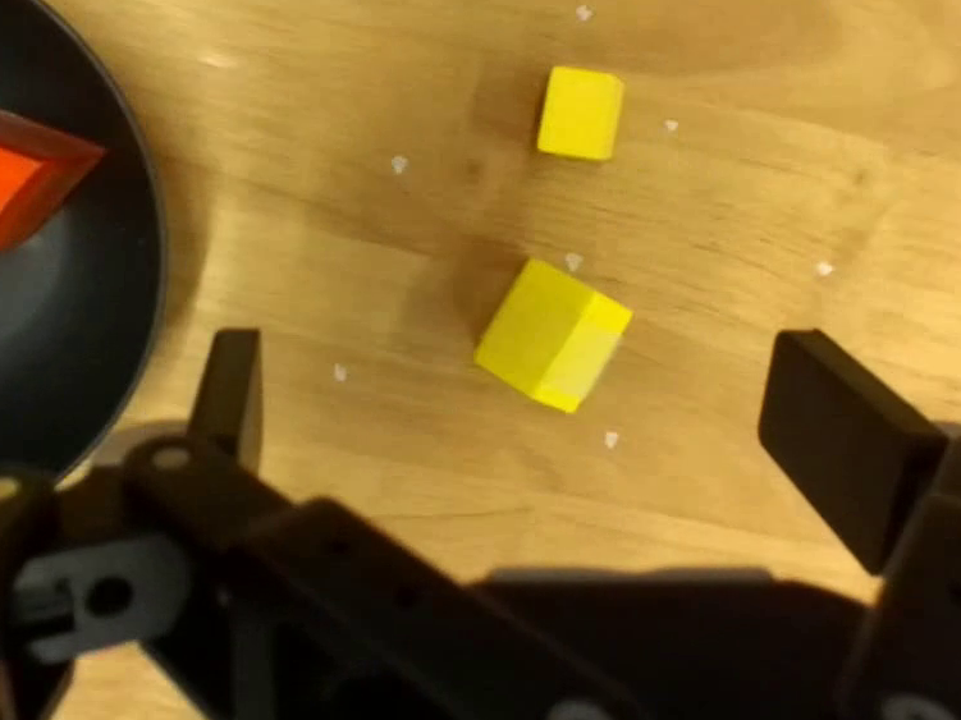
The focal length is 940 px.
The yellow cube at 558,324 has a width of 0.040 metres.
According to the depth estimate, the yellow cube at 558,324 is 0.302 metres from the camera.
